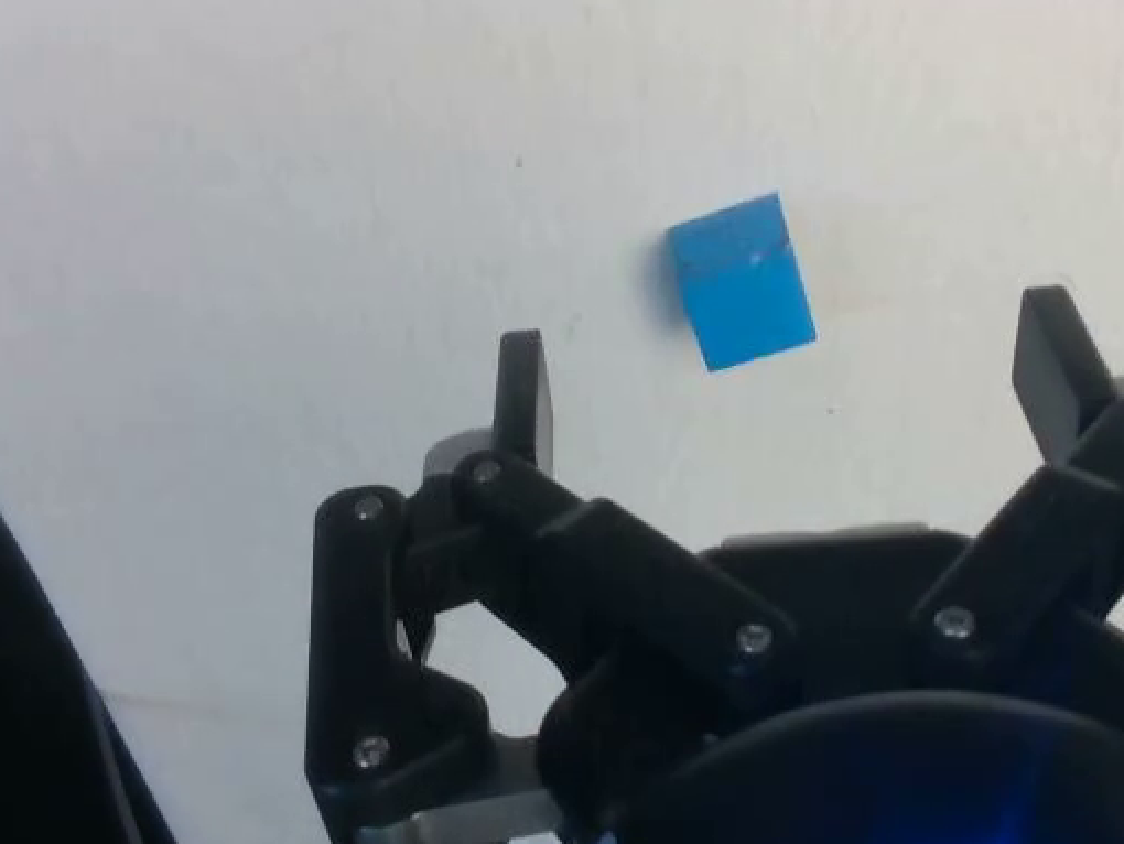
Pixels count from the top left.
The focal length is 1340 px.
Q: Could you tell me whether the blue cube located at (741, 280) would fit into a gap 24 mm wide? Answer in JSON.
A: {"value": false}
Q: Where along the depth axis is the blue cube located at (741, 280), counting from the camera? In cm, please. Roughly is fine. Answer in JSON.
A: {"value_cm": 56}
